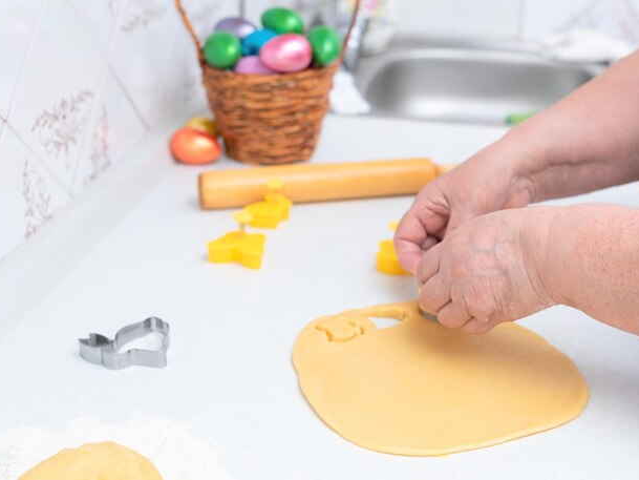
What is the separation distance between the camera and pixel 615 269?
0.62 m

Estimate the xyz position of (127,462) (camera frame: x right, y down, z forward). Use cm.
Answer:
(-14, 16, 58)

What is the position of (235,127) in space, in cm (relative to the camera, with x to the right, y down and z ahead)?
(-12, -16, 114)

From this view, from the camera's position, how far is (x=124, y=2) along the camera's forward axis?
1031mm

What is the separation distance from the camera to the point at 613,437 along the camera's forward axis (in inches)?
25.7

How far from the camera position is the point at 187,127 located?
3.91ft

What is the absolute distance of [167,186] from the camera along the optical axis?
43.6 inches

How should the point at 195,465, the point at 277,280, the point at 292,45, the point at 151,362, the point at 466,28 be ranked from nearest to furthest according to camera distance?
the point at 195,465
the point at 151,362
the point at 277,280
the point at 292,45
the point at 466,28

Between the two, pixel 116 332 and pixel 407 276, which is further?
pixel 407 276

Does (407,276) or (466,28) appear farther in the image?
(466,28)

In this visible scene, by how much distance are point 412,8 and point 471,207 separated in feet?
4.46

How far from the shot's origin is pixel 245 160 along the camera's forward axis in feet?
3.84

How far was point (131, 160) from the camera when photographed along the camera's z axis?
3.54ft

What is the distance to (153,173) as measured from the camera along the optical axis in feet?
3.66

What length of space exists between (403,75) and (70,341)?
137cm

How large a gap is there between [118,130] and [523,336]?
1.97ft

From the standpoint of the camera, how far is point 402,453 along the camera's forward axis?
63cm

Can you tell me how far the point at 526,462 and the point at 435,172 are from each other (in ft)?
1.82

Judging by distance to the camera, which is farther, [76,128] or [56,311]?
[76,128]

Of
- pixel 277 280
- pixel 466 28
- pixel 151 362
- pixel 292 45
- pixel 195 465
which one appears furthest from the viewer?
pixel 466 28

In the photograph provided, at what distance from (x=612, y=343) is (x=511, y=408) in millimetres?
164

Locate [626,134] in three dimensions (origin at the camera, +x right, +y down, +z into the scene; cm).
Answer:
(34, -12, 89)

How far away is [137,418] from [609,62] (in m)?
1.53
